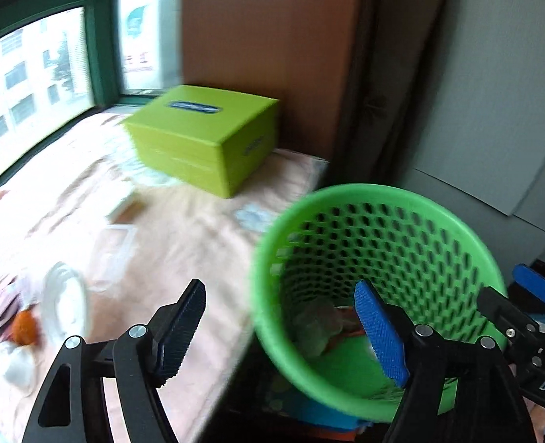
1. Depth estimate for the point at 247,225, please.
11.3 inches
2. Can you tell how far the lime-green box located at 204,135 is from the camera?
10.4 inches
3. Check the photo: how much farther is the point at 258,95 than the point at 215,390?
7.8 inches
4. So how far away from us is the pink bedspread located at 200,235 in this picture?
10.7 inches
